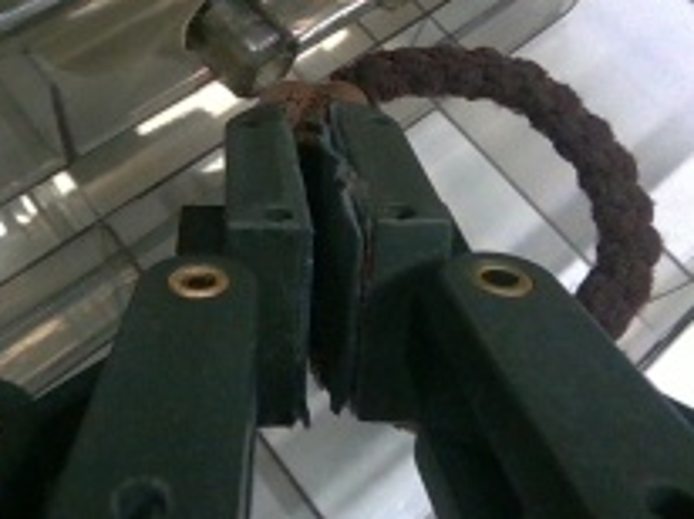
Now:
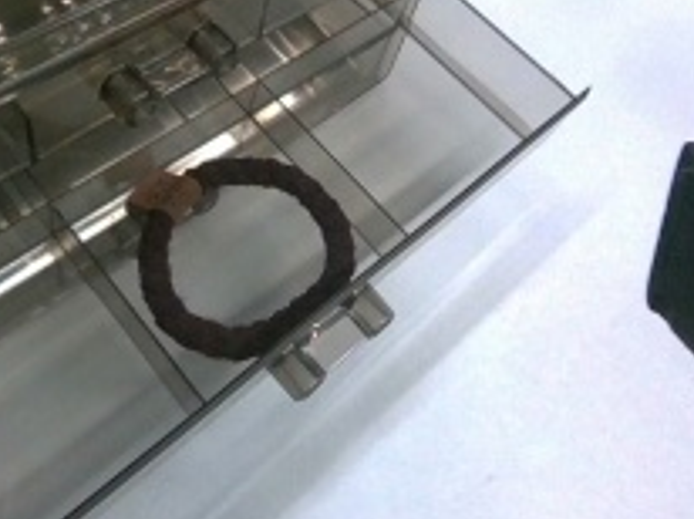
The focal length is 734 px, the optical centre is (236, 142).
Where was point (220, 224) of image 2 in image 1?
hidden
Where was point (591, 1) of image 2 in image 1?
out of view
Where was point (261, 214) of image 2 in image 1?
hidden
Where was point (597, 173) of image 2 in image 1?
out of view
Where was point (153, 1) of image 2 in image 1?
out of view
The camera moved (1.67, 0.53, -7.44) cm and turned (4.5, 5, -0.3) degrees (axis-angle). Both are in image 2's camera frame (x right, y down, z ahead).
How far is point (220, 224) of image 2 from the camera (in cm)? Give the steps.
In image 1: hidden, so can't triangulate
Depth by eye ≈ 25.2 cm
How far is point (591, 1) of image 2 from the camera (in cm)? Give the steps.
In image 1: out of view, so can't triangulate
Depth by eye ≈ 34.6 cm
